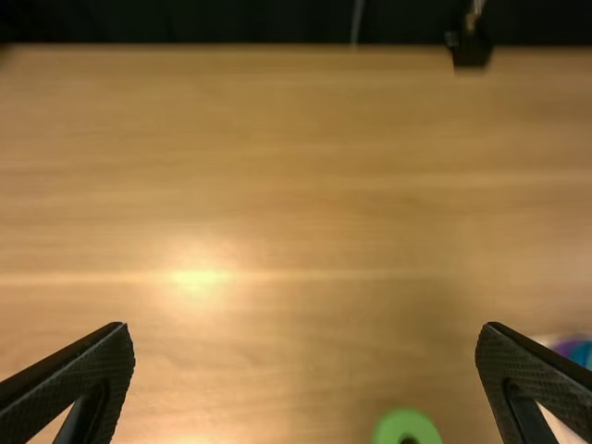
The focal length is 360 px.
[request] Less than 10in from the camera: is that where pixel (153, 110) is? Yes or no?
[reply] no
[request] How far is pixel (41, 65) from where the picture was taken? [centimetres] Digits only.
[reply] 48.7
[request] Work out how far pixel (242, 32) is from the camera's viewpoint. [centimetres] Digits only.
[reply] 51.4
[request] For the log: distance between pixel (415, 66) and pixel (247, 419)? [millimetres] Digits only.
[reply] 479
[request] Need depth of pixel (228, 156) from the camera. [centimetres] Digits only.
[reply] 41.5
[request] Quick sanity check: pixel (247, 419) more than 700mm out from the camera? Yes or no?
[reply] no
